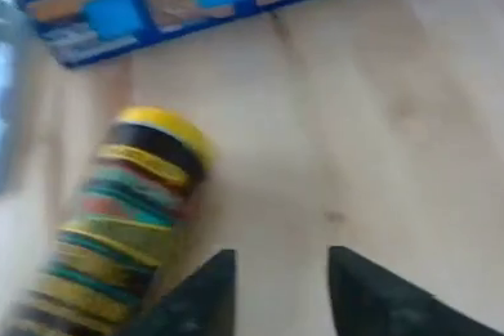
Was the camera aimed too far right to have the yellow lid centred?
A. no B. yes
B.
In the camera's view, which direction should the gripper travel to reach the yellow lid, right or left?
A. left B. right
A.
